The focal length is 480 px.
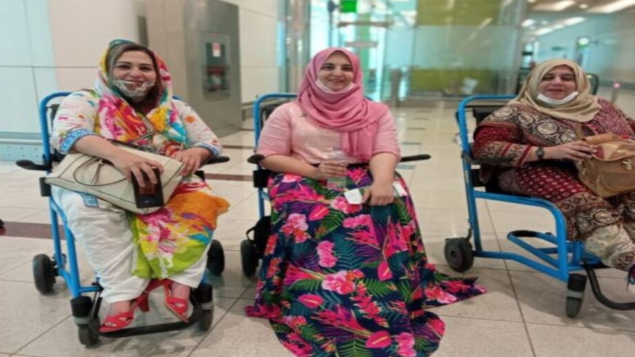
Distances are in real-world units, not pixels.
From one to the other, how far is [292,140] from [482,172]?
952mm

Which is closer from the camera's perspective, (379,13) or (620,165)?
(620,165)

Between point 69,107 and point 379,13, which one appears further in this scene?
point 379,13

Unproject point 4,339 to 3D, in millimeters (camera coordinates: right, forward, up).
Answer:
(-1147, 1795, -590)

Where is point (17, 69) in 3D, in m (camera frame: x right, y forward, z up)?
(-2.80, 4.60, 1.01)

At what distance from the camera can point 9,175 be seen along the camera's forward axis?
14.2 ft

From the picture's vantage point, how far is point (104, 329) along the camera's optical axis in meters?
1.61

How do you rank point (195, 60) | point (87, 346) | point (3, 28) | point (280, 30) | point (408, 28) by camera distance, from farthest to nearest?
point (408, 28) → point (280, 30) → point (195, 60) → point (3, 28) → point (87, 346)

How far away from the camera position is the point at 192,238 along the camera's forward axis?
1.75 m

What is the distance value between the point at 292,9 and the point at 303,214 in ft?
28.2

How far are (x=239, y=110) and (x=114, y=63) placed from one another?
5.37m

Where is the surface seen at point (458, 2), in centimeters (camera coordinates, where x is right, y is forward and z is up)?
(363, 1241, 454)

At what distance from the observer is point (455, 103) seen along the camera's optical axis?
40.3ft

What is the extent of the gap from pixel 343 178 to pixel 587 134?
1140 millimetres

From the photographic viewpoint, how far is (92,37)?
479 cm

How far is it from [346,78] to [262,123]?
0.58m

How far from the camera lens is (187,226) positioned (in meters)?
1.77

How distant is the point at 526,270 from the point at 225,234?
1718 millimetres

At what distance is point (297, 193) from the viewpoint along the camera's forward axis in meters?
1.94

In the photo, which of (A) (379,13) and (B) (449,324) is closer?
(B) (449,324)

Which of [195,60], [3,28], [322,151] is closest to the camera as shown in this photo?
[322,151]

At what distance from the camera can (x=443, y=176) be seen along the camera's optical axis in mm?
4515

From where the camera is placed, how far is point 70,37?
4.57 metres
